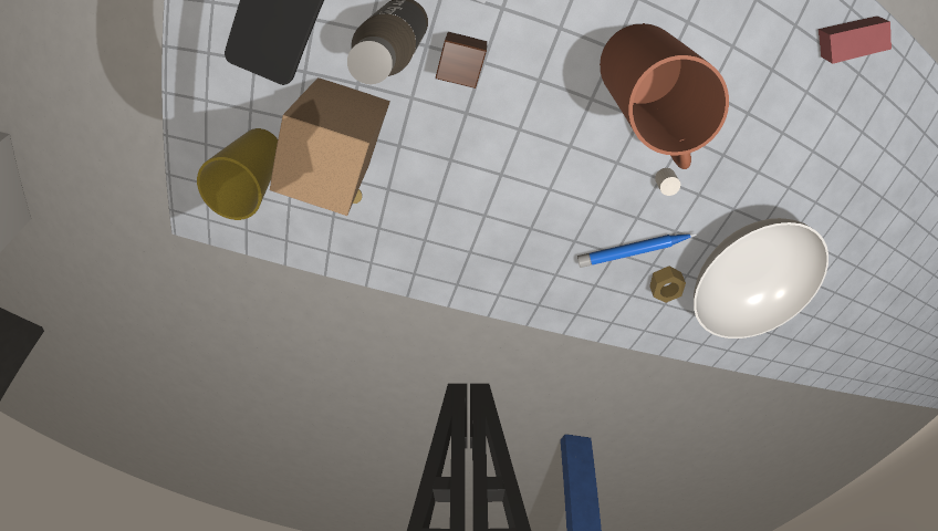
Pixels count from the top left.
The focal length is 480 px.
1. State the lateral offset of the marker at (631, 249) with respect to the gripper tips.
18.5 cm to the right
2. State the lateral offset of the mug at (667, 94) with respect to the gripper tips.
19.0 cm to the right
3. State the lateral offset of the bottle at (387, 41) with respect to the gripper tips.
5.2 cm to the left
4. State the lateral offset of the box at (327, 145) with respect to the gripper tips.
11.2 cm to the left
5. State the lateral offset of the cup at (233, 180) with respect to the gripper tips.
24.3 cm to the left
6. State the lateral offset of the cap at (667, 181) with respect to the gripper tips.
20.4 cm to the right
